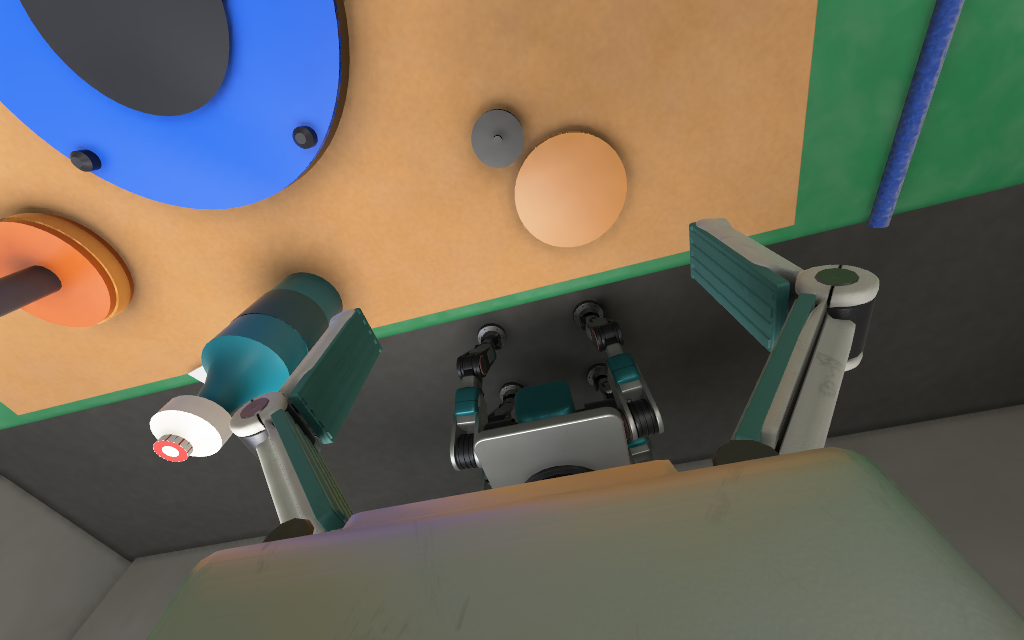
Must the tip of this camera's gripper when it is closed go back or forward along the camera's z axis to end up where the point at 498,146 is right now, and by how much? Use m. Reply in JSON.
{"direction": "forward", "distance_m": 0.142}

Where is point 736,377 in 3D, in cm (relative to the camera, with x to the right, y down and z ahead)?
(81.2, 20.8, 140.0)

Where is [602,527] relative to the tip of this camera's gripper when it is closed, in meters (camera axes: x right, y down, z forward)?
(0.007, 0.038, -0.126)

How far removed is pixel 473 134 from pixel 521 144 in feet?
0.132

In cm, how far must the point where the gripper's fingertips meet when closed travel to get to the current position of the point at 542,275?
23.3

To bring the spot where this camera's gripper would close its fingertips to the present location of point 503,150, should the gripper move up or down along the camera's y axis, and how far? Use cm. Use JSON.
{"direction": "up", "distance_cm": 12.9}

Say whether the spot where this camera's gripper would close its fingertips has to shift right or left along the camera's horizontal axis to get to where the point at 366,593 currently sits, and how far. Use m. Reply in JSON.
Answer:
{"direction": "left", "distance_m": 0.022}

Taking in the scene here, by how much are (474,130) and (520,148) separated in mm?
40

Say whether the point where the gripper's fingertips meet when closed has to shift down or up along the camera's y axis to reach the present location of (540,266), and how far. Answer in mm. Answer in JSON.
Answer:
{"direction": "up", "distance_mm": 42}

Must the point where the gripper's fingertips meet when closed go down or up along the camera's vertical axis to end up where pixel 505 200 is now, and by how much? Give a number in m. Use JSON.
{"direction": "up", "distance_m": 0.099}

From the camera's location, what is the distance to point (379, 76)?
31.1 centimetres

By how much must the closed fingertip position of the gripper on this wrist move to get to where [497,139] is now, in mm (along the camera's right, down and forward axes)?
(-16, -132, 139)

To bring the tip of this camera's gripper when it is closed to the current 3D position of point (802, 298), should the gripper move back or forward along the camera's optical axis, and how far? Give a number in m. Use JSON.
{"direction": "back", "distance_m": 0.073}

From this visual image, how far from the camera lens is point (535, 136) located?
0.333 m

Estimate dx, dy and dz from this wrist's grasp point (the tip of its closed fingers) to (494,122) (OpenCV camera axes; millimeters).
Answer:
(-18, -147, 142)

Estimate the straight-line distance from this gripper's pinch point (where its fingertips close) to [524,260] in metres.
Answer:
0.226

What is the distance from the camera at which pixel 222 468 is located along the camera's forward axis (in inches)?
65.14

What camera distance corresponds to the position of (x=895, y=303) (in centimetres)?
124.3

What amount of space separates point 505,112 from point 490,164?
0.135 ft

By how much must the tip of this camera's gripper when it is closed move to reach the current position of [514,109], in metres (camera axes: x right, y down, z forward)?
(-0.002, -0.163, 0.151)
